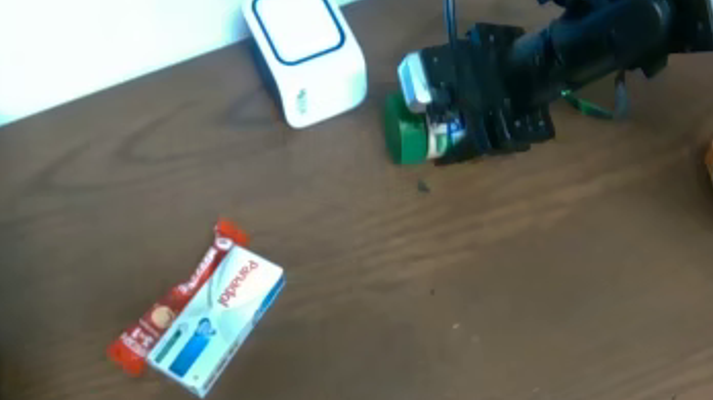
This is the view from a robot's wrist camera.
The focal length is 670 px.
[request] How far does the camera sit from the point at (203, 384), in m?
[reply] About 0.494 meters from the camera.
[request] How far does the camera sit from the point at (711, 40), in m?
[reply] About 0.402 meters from the camera.
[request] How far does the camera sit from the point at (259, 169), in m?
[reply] About 0.639 meters from the camera.
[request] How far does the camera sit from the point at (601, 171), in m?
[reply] About 0.634 meters from the camera.
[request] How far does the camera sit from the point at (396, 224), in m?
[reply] About 0.600 meters from the camera.
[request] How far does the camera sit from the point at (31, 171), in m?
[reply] About 0.640 meters from the camera.
